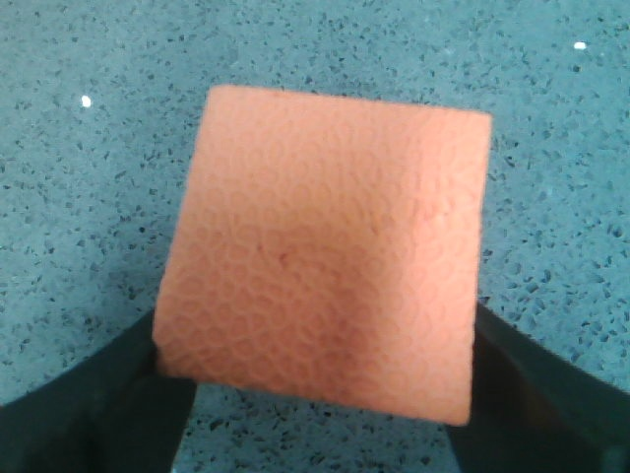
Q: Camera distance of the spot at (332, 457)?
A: 13.9 centimetres
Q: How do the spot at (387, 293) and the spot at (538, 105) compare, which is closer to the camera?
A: The spot at (387, 293)
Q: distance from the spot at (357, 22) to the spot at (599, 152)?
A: 9.1 centimetres
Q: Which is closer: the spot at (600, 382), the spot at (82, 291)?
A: The spot at (600, 382)
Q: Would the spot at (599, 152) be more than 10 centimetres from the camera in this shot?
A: Yes
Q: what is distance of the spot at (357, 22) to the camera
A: 17.3 centimetres
